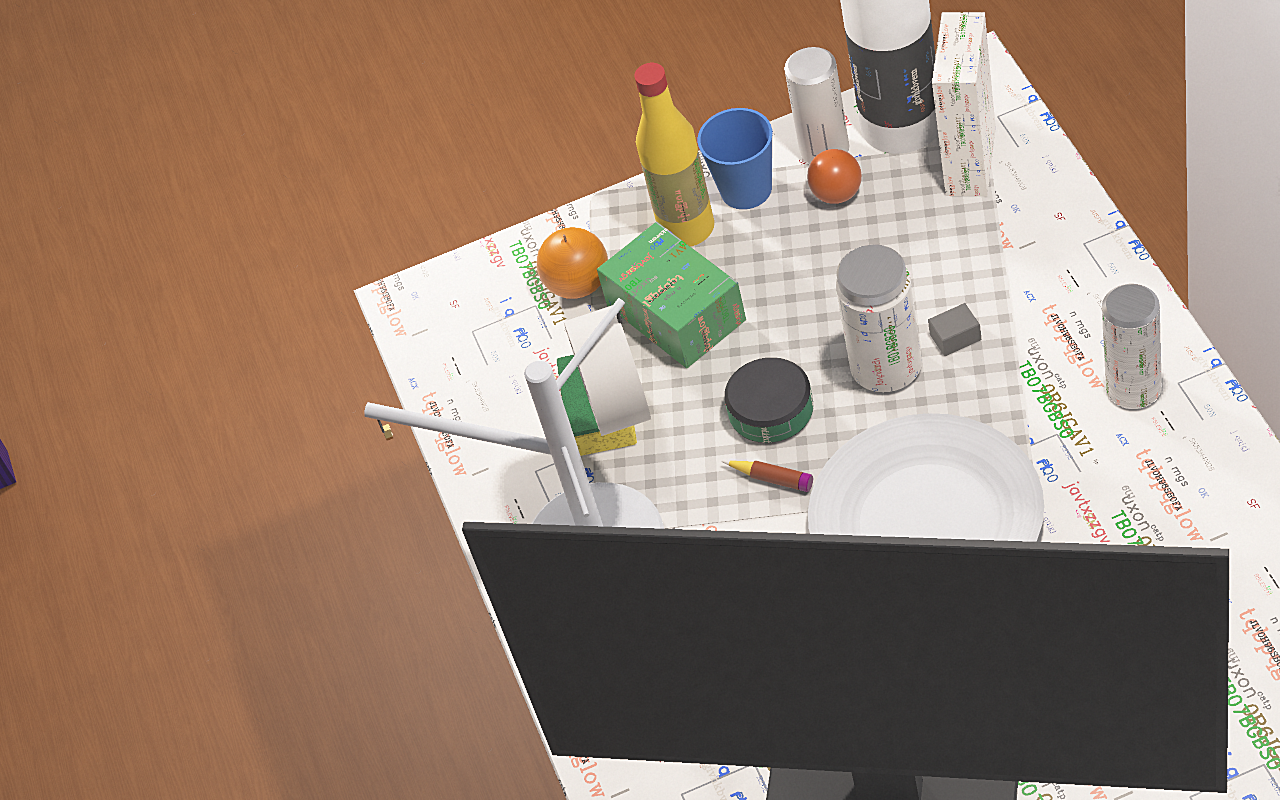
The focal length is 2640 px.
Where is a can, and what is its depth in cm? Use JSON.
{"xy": [769, 400], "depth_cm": 257.6}
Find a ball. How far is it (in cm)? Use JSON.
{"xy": [834, 176], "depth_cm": 271.5}
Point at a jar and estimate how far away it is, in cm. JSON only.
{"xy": [878, 318], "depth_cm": 250.2}
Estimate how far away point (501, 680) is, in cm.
326.9
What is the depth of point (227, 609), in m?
3.405
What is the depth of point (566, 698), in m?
2.236
